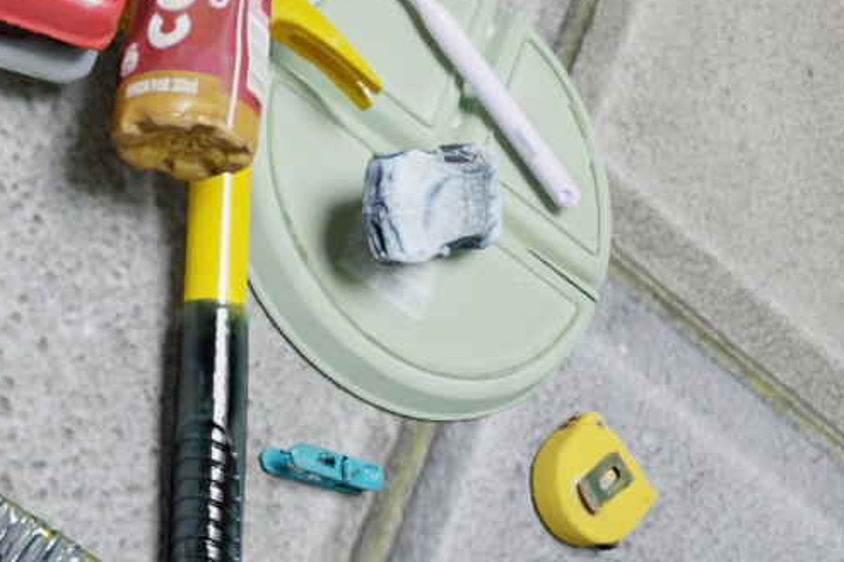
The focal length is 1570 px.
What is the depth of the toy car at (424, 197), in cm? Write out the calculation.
Edges: (362, 204), (502, 204)
True span ~ 6.0 cm
Apparent span = 502 - 362 = 140 px
Distance from the camera = focal length * true span / apparent span = 1570 * 6.0 / 140 = 67.3 cm
